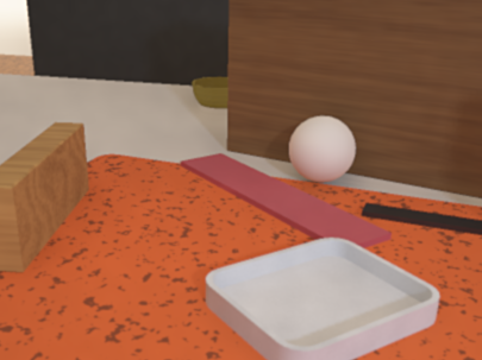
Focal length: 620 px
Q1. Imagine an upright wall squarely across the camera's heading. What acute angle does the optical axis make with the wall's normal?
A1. 20 deg

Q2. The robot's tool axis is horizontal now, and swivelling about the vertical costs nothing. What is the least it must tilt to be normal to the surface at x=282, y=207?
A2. 89 deg

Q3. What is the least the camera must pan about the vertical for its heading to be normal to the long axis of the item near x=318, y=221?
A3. 54 deg

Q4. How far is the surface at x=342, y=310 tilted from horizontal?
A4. 0 deg

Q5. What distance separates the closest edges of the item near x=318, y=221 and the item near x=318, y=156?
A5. 1.2 centimetres

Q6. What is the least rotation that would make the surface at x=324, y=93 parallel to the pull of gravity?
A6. 0 deg

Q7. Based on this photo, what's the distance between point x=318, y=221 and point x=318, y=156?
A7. 5.5 centimetres

